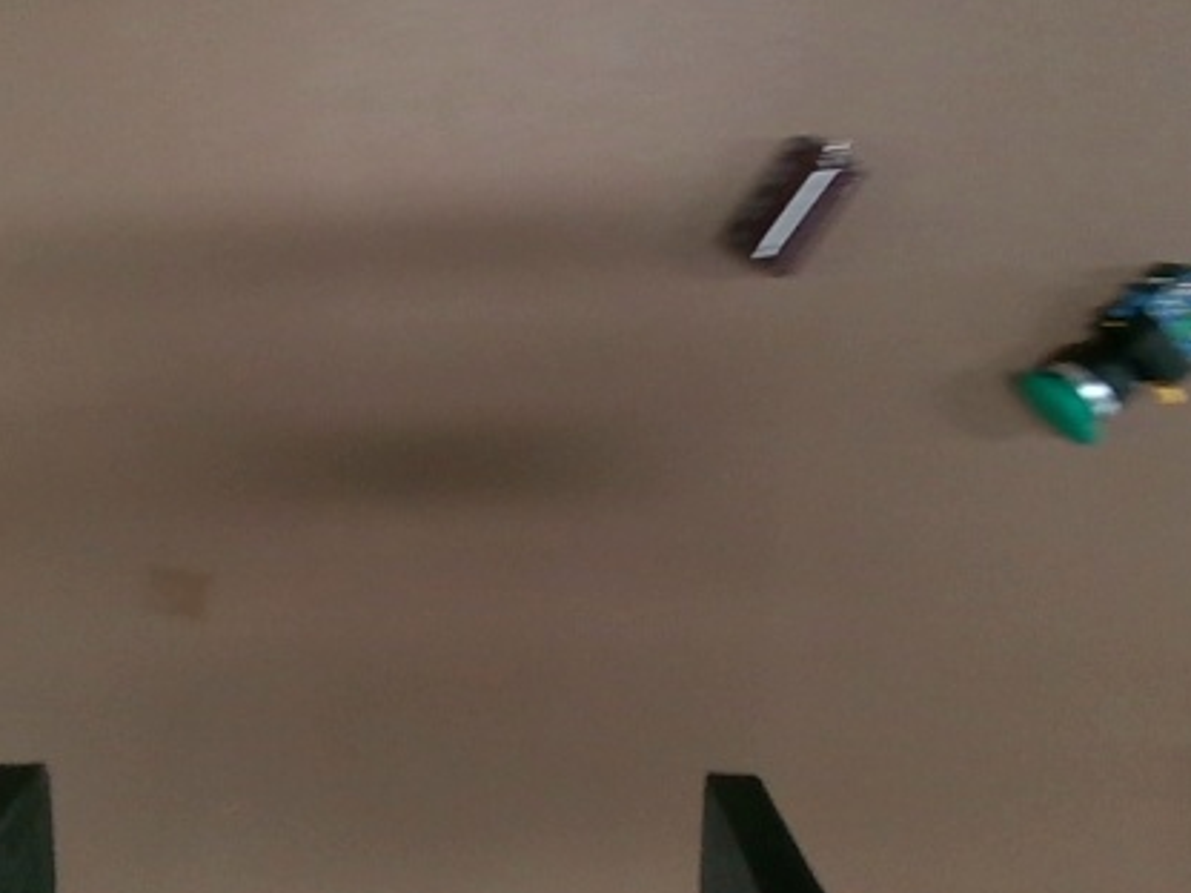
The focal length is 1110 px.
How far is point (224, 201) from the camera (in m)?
0.47
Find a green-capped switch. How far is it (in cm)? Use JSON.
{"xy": [1129, 350], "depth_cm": 44.4}
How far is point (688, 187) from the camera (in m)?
0.46
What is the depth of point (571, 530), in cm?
49.5
